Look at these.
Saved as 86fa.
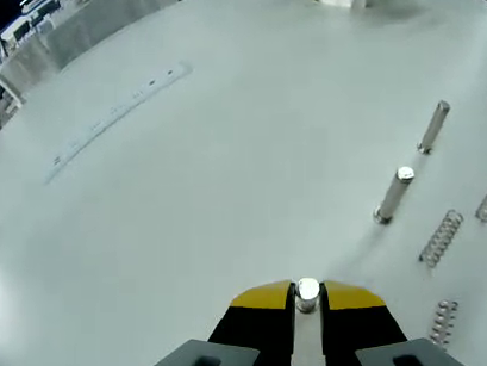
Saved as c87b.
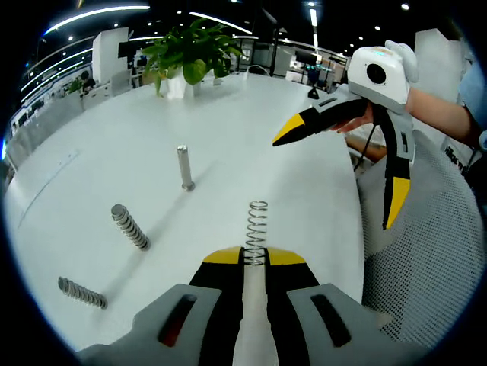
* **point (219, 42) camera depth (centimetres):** 37.9
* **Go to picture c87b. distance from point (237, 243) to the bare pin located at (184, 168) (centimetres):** 10.2
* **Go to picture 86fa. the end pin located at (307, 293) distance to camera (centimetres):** 10.5
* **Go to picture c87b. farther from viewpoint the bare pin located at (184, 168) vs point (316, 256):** bare pin located at (184, 168)
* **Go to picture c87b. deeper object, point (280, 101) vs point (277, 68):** point (277, 68)
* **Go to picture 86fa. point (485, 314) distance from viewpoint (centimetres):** 10.4
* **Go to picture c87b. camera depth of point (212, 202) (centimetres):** 18.6
